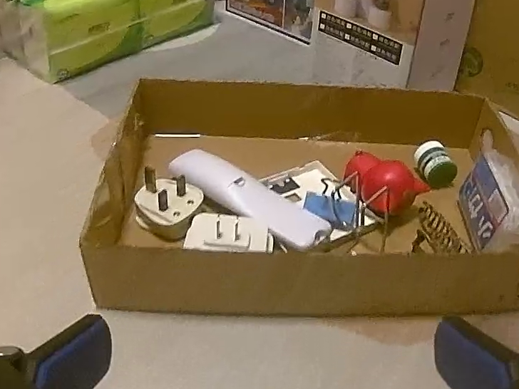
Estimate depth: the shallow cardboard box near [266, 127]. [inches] 19.9 in
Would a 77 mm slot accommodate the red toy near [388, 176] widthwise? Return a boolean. true
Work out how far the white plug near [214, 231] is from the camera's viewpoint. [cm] 36.8 cm
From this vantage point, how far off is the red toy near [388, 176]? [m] 0.419 m
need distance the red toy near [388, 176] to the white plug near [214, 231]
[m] 0.147 m
